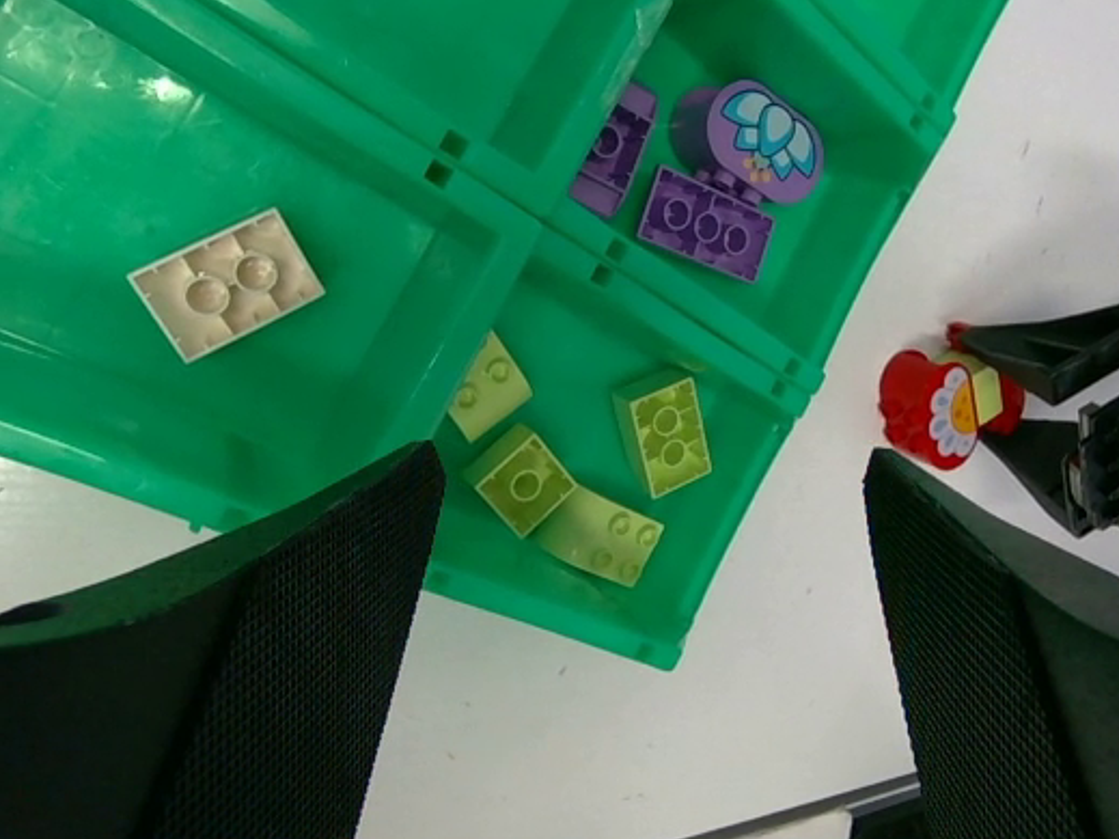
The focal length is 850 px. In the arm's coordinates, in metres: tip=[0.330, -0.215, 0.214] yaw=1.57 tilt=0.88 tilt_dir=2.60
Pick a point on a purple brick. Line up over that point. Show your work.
Purple brick: at (693, 218)
Where the gripper would land: (450, 363)
Error right in the image ≈ 0.123 m
Error up in the image ≈ 0.044 m
Image right, in the arm's axes = (cos(yaw), sin(yaw)) = (cos(1.57), sin(1.57)) = (0.001, 1.000)
Image up, in the arm's axes = (-sin(yaw), cos(yaw)) = (-1.000, 0.001)
Move = error right × image right + error up × image up = 0.123 × (0.001, 1.000) + 0.044 × (-1.000, 0.001) = (-0.044, 0.123) m
Goal = tip + move = (0.330, -0.215) + (-0.044, 0.123) = (0.286, -0.092) m
Length of the move = √((-0.044)² + 0.123²) = 0.131 m
Lined up to begin with (within 0.02 m)? 0.131 ≥ 0.02, so no
